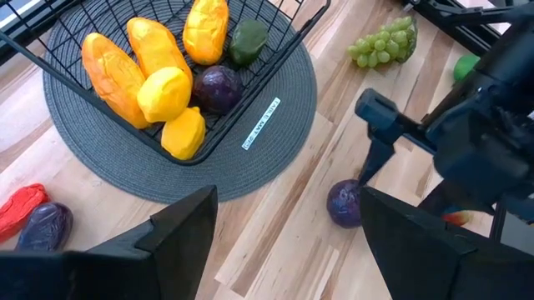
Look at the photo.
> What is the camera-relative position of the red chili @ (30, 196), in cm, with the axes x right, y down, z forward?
(-25.1, 4.6, 28.2)
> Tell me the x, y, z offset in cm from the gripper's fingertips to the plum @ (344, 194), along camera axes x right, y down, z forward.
(8.9, 3.7, 24.7)
